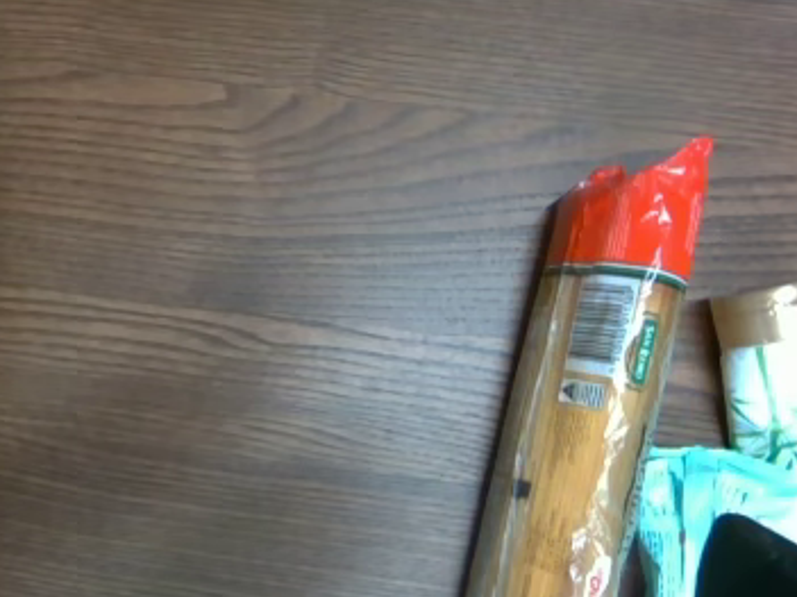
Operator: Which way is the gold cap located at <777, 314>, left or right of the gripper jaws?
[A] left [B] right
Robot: [B]
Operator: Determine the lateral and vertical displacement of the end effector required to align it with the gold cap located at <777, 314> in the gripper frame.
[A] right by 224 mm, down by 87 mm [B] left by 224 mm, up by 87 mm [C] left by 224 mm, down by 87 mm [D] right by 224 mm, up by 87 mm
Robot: [A]
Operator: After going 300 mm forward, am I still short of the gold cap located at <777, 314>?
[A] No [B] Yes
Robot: [A]
